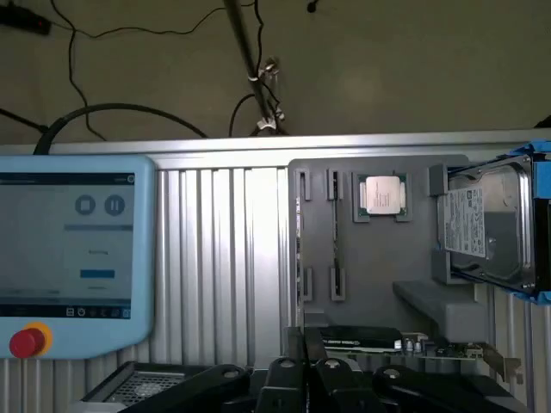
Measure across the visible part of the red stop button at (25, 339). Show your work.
Actual size ≈ 2.9 cm
Endpoints: (21, 330), (33, 355)
Size in the image = √((33 − 21)² + (355 − 330)²) = 28 px
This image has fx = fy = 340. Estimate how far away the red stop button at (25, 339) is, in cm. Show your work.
Distance = focal length × actual size / size in the image = 340 × 2.9 / 28 = 35.2 cm
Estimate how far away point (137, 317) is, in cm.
37.2
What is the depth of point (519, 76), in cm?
123.3
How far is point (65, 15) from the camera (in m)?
1.332
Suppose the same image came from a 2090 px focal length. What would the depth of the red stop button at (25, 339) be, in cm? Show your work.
Distance = focal length × actual size / size in the image = 2090 × 2.9 / 28 = 216.5 cm
